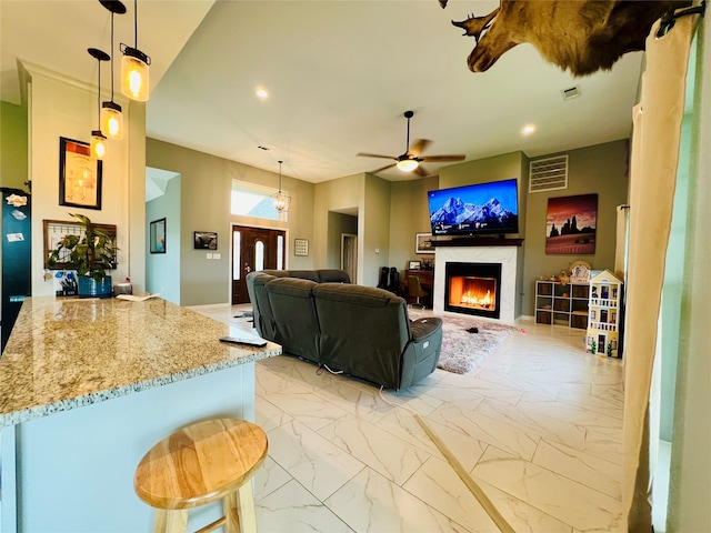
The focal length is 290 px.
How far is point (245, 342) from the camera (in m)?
1.126
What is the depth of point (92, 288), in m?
2.271
